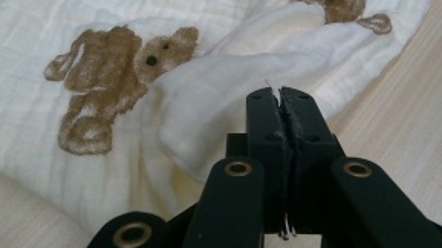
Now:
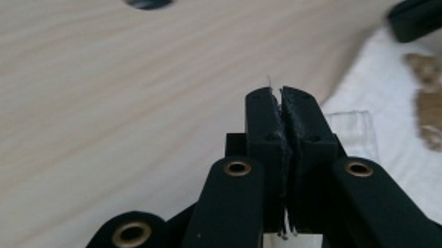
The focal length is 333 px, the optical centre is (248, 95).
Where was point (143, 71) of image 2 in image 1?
out of view
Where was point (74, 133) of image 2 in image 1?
out of view
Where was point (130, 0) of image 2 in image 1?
out of view
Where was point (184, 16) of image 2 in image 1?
out of view
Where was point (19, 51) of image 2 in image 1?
out of view
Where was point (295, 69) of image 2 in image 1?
out of view
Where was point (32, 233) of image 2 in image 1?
out of view
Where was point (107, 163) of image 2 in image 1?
out of view
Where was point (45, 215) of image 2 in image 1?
out of view
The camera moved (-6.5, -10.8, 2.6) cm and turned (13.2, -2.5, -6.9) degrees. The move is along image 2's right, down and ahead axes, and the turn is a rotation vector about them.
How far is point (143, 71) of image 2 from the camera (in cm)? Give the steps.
Match in image 1: out of view, so can't triangulate
Depth by eye ≈ 24.2 cm
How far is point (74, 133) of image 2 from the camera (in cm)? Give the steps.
Match in image 1: out of view, so can't triangulate
Depth by eye ≈ 20.2 cm
